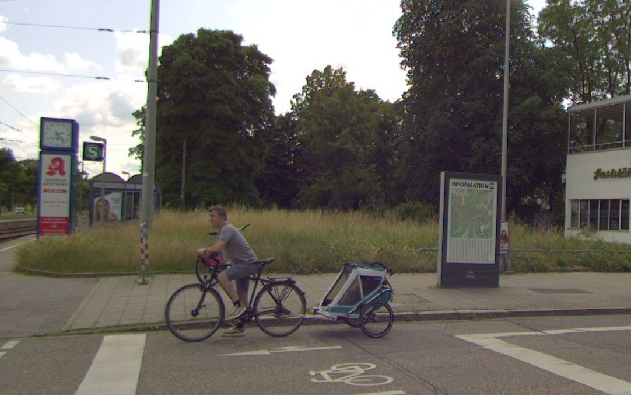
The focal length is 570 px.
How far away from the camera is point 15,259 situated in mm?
14350

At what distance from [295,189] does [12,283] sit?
5590 cm

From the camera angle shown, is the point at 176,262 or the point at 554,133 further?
the point at 554,133

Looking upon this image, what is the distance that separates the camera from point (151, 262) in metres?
13.3

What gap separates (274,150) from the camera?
7094 centimetres

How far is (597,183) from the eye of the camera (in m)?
28.1

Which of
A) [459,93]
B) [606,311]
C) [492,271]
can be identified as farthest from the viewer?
[459,93]

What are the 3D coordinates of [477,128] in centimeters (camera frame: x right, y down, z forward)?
(1021, -415, 3520)

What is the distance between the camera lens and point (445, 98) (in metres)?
34.2

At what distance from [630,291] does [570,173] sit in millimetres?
20451

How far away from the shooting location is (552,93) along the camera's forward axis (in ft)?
118

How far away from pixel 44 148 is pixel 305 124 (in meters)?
42.1

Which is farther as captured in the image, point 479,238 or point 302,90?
point 302,90

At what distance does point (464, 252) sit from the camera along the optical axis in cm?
1195

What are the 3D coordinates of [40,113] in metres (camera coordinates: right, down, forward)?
(-7.29, -2.15, 16.53)

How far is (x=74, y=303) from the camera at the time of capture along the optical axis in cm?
919

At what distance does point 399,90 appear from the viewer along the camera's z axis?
126ft

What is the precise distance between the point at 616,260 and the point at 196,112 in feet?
168

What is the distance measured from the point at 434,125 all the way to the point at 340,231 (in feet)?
60.5

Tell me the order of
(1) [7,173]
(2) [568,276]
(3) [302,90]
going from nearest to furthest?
(2) [568,276] → (3) [302,90] → (1) [7,173]

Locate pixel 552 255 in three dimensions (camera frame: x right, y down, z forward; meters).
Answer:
(6.81, 1.60, 15.78)

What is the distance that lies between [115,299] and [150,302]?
22.2 inches

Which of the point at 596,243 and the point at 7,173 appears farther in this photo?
the point at 7,173
